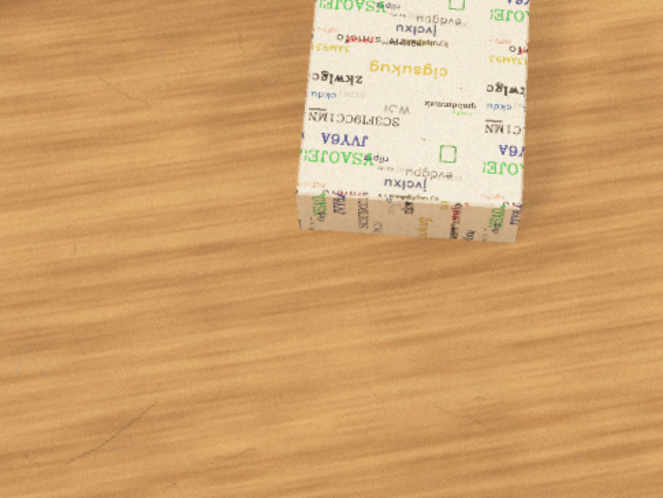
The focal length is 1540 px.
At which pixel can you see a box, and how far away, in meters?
(414, 107), 0.508 meters

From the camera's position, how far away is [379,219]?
1.671 ft

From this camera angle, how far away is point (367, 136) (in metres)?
0.504

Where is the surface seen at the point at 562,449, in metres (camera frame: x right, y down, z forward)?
(0.074, 0.064, 0.489)

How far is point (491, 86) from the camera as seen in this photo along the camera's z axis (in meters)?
0.510

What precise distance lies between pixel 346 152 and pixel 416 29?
5.2 centimetres

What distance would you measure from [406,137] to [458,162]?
19mm

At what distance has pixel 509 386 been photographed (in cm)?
49.8

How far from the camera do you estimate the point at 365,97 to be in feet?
1.673

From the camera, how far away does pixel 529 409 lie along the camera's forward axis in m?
0.495

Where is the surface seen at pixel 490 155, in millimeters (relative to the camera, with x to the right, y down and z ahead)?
(52, -31, 500)

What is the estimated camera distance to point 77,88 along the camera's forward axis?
21.50 inches

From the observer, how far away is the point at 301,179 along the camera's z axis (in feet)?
1.634
